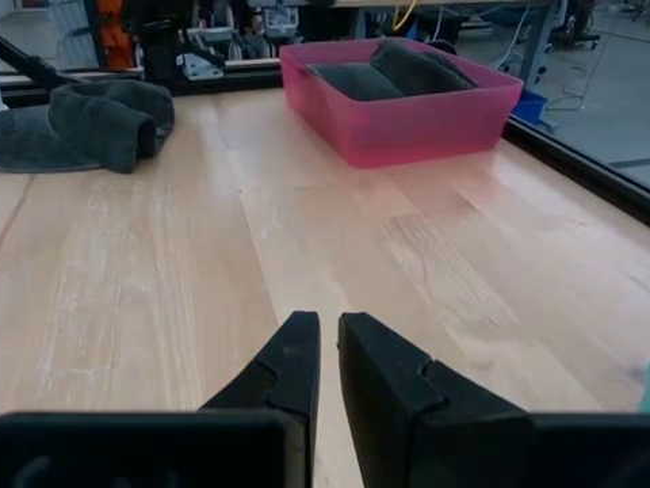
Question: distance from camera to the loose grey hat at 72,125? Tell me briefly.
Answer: The distance between the lens and the loose grey hat at 72,125 is 40.3 cm.

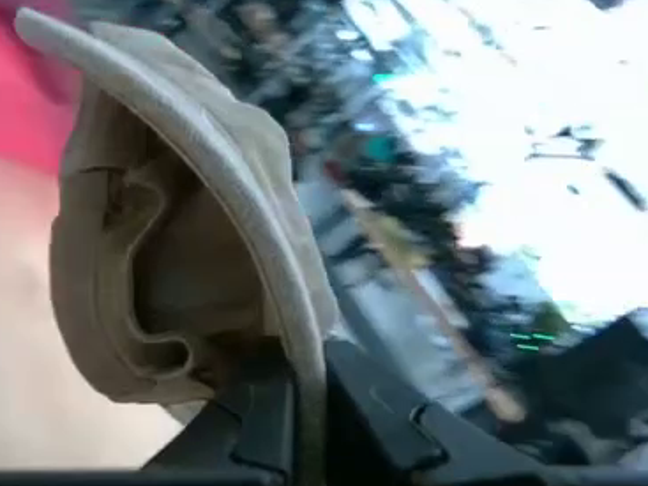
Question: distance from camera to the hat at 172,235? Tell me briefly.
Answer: The distance between the lens and the hat at 172,235 is 10.8 cm.

